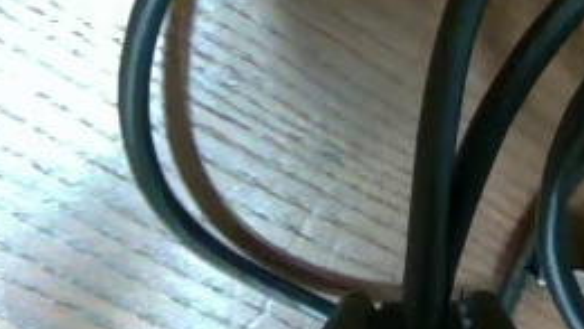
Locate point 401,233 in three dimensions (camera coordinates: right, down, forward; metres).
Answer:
(0.023, 0.014, 0.151)

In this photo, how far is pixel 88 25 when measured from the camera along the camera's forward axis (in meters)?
0.130

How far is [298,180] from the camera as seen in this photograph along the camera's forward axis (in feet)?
0.474

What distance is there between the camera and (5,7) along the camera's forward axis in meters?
0.129

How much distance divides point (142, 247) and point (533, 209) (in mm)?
79

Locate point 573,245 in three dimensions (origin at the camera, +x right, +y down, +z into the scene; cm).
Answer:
(6.0, 1.8, 15.1)

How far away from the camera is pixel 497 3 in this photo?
124 millimetres

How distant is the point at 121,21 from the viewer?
0.423 ft

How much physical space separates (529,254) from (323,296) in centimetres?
4.4

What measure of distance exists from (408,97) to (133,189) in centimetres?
5.5

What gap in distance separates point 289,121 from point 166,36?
27 millimetres

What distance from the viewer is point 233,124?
13.9 centimetres

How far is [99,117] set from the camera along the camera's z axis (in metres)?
0.139

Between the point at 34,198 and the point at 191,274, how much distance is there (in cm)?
3.3

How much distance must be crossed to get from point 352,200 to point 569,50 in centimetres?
5.2

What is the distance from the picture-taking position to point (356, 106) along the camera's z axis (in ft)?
0.446

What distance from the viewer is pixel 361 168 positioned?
0.469 feet

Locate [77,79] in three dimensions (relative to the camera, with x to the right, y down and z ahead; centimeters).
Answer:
(-3.7, -1.5, 13.5)
